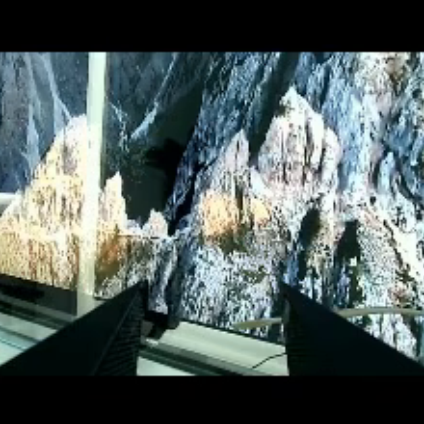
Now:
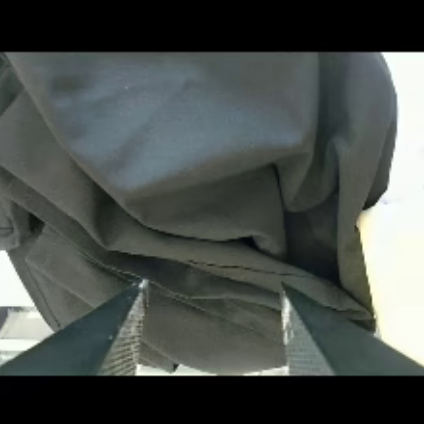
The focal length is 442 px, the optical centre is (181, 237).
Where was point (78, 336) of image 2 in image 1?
on the gripper
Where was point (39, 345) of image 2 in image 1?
on the gripper
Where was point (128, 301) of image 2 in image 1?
on the gripper
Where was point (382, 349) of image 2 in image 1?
on the gripper
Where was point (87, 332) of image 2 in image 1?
on the gripper
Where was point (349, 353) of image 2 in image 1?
on the gripper
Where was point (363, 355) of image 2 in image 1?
on the gripper
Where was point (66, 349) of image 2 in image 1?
on the gripper
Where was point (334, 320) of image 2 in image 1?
on the gripper
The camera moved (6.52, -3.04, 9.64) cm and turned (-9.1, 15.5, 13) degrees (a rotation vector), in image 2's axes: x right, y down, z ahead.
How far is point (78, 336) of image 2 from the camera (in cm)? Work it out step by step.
Same point in image 1: it moves with the camera, so can't triangulate
Depth ≈ 12.4 cm
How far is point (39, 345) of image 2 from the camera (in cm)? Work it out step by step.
Same point in image 1: it moves with the camera, so can't triangulate
Depth ≈ 11.9 cm
